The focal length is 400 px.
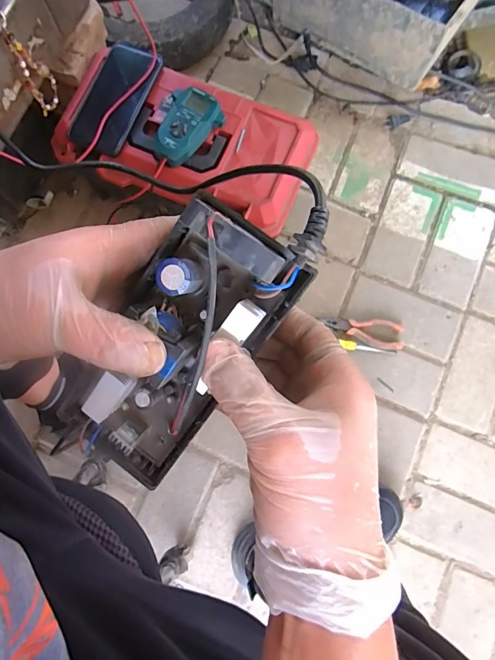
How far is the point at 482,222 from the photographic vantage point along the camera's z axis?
2.417ft

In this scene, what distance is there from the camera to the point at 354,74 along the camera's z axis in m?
0.77

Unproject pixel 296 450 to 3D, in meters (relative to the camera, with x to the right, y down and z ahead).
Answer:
(0.019, 0.049, 0.167)

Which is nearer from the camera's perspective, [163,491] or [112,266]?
[112,266]

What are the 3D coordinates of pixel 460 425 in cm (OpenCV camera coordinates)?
(35.0, 15.6, 69.7)

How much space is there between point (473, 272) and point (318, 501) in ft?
2.25

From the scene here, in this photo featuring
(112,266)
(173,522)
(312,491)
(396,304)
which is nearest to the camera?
(312,491)

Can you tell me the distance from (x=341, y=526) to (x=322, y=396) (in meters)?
0.05

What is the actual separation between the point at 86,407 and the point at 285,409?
10.8 centimetres

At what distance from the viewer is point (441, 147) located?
75.9 centimetres

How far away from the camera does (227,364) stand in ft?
0.59

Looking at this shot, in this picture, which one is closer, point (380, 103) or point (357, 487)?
point (357, 487)

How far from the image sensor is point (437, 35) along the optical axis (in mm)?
610

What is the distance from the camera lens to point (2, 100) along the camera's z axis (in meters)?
0.46

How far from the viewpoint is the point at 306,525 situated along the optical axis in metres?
0.17

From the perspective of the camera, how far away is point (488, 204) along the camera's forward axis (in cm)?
74.4

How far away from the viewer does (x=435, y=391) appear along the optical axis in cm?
69.7

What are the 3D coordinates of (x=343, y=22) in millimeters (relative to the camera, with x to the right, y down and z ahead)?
(164, -534, 675)

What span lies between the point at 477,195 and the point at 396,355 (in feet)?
1.09

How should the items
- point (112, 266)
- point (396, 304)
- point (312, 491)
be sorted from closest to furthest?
1. point (312, 491)
2. point (112, 266)
3. point (396, 304)

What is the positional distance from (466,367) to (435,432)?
121 mm

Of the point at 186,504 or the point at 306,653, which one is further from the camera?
the point at 186,504

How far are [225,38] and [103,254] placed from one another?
30.84 inches
